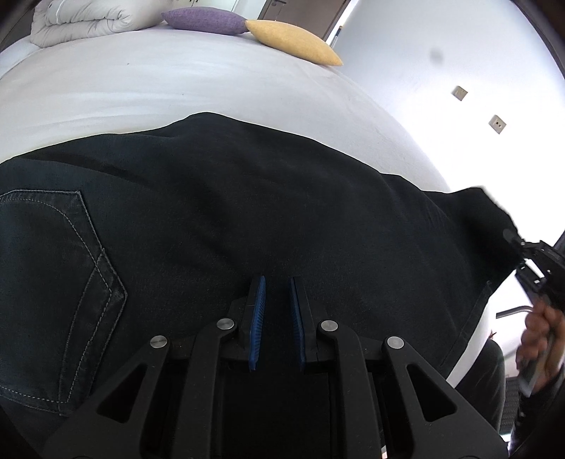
Operator: Distance from the spot at pixel (236, 84) to the spot at pixel (202, 81)?
A. 2.2 in
B. 4.3 in
Robot: A.
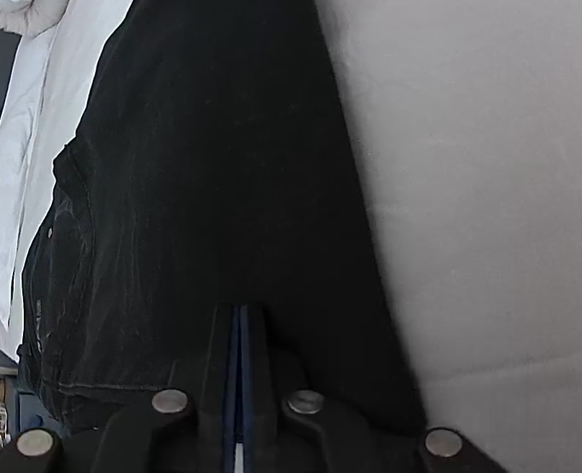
Operator: Distance from the spot at pixel (291, 192) to the spot at pixel (474, 71)?
A. 1.5 in
B. 2.3 in
Robot: B.
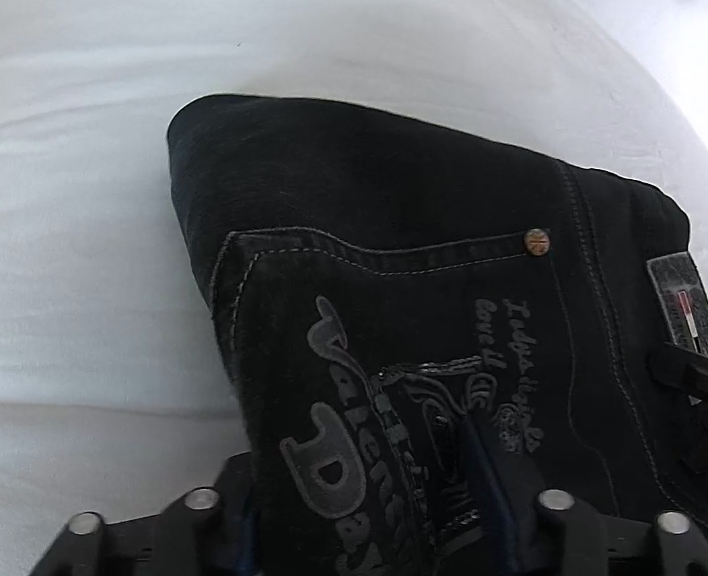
Operator: Distance from the spot at pixel (134, 343) to the spot at pixel (696, 199)?
A. 22.3 in
B. 10.8 in
Robot: A.
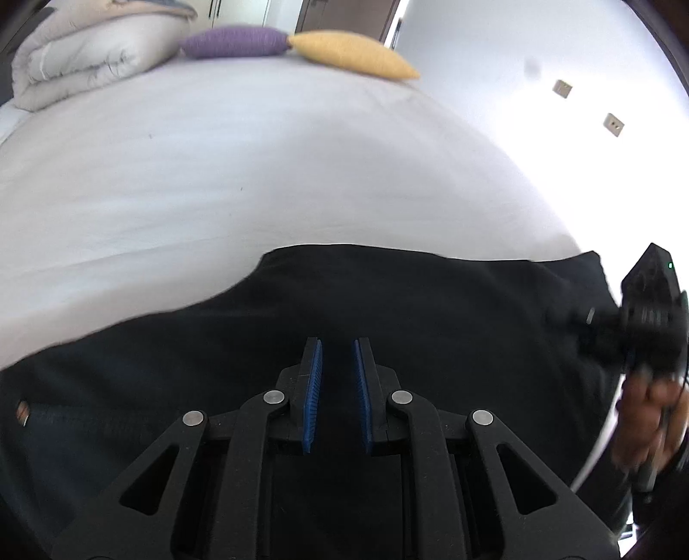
Operator: Distance from the spot at pixel (152, 259) to the spot at pixel (196, 77)?
A. 23.5 in
B. 47.7 in
Robot: A.
